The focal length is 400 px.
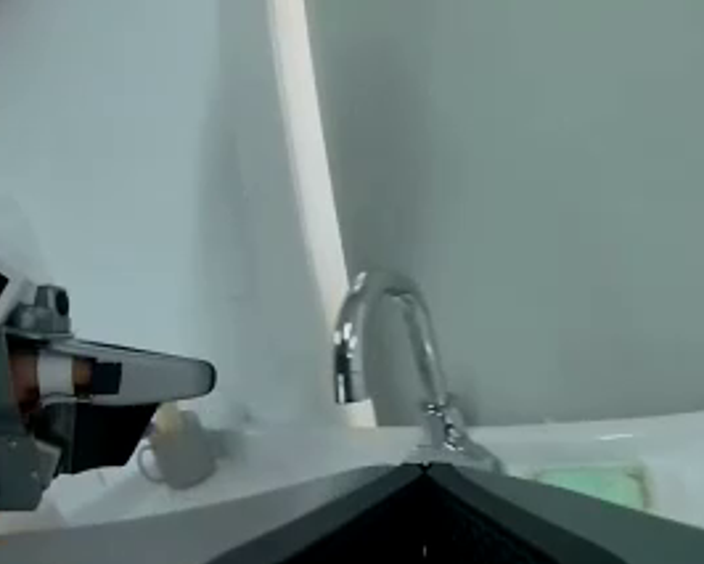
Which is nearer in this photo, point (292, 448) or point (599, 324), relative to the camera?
point (599, 324)

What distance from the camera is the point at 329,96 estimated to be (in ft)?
2.041

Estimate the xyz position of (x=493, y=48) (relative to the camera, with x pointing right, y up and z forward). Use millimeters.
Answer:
(182, 319, 471)

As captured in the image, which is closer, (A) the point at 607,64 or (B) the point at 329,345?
(A) the point at 607,64

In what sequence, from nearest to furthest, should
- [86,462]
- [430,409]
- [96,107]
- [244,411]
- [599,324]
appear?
1. [86,462]
2. [430,409]
3. [599,324]
4. [244,411]
5. [96,107]

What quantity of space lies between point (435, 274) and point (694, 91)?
0.431 m

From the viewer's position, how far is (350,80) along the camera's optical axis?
0.597 metres

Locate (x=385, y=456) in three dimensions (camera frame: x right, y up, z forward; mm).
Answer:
(35, -214, 469)

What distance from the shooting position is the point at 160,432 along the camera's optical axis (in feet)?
1.836

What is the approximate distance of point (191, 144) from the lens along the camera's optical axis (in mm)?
590

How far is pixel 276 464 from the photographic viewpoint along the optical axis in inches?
21.74

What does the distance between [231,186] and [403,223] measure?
25.2 centimetres

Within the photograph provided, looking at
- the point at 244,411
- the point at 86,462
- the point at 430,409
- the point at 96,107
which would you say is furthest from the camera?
the point at 96,107

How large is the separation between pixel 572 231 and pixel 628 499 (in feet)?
1.072

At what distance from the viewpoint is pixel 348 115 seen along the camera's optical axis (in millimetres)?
609

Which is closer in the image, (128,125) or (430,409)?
(430,409)

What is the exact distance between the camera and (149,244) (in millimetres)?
699

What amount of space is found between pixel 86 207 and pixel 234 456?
0.635 m

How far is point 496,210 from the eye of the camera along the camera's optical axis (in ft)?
1.679

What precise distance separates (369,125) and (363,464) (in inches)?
18.92

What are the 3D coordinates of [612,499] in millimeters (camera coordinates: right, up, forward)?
(213, -189, 270)

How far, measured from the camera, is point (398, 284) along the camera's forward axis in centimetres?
31.1

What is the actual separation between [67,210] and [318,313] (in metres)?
0.728
